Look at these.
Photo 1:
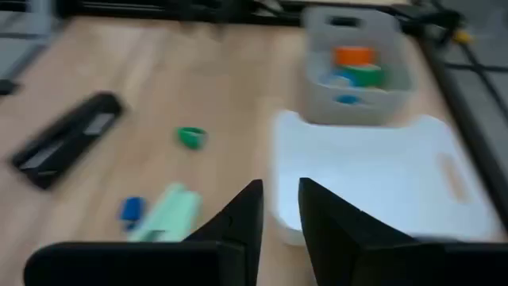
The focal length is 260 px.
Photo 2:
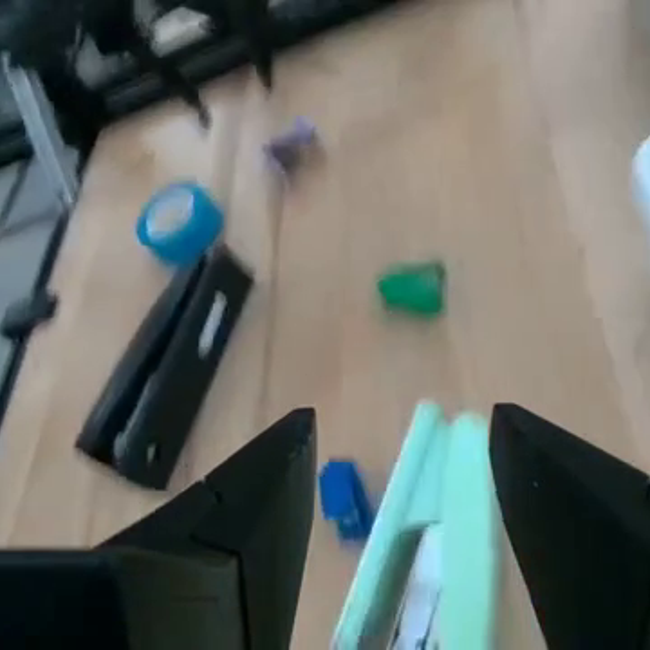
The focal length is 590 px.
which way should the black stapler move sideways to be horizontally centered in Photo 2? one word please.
Right
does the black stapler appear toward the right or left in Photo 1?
Left
